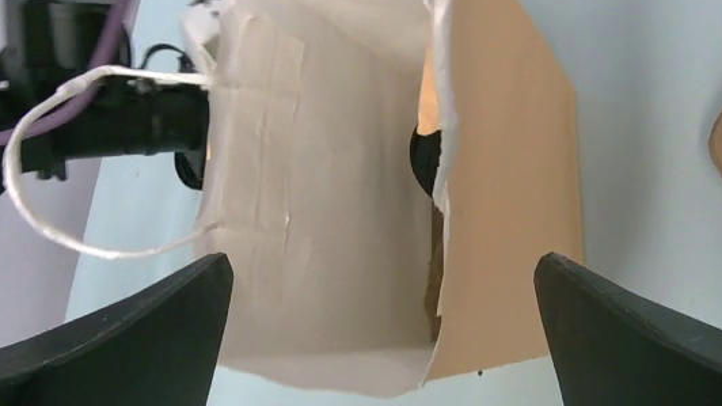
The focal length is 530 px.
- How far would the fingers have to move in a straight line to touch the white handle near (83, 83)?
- 31.2 cm in a straight line.
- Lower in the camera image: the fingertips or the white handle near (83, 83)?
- The fingertips are lower in the camera image.
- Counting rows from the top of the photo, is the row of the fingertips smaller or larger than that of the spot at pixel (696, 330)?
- The row number is smaller for the fingertips.
